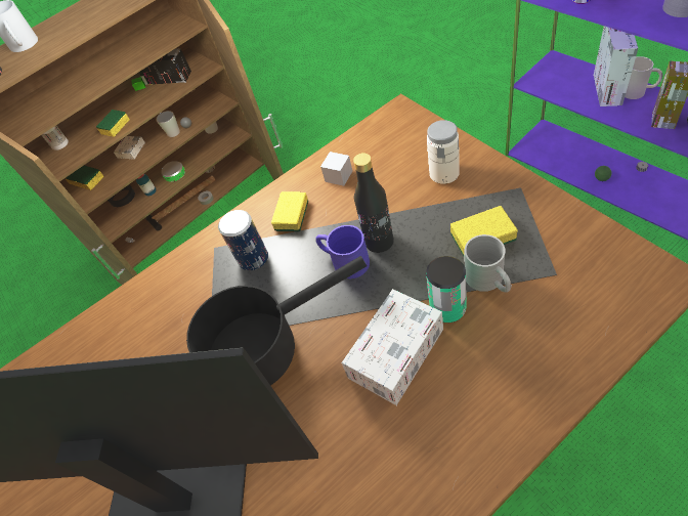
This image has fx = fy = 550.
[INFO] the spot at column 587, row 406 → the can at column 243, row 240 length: 67.0 cm
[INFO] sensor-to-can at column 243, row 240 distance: 106.9 cm
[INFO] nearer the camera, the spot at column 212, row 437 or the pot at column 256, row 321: the spot at column 212, row 437
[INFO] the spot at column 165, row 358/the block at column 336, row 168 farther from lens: the block at column 336, row 168
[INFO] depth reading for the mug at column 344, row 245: 111.6 cm
